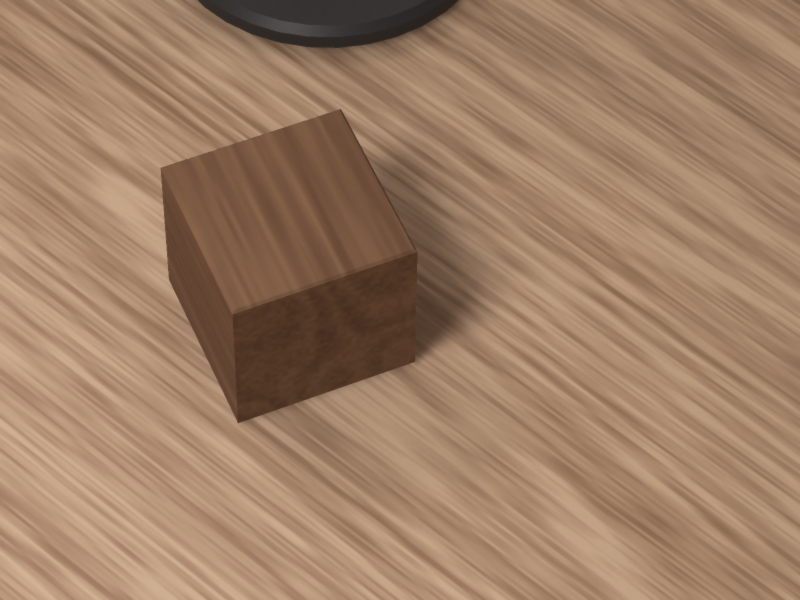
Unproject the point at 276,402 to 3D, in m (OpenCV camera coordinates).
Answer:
(-0.028, 0.023, 0.780)

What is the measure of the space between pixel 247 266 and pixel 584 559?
9.8 centimetres

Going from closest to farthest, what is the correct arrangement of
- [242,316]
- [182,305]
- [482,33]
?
[242,316] → [182,305] → [482,33]

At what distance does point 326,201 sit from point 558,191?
7.9 cm

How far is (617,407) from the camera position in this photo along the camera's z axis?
784 millimetres

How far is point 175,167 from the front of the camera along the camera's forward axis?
2.520ft

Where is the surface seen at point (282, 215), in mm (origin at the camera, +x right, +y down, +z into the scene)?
(-26, -19, 761)

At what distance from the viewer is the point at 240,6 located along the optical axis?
843mm

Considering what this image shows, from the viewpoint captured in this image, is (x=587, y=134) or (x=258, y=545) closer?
(x=258, y=545)

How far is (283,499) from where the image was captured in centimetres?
76.9

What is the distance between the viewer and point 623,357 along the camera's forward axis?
0.79 metres

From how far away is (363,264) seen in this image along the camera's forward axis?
0.75 meters

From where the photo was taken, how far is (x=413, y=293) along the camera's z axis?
2.520ft

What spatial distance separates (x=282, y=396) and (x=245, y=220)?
4.4cm

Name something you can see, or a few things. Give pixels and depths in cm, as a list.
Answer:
- cube [290,264]: 75.3 cm

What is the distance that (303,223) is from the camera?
0.76 meters

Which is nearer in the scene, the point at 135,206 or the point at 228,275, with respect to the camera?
the point at 228,275

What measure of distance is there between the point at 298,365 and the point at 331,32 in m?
0.10
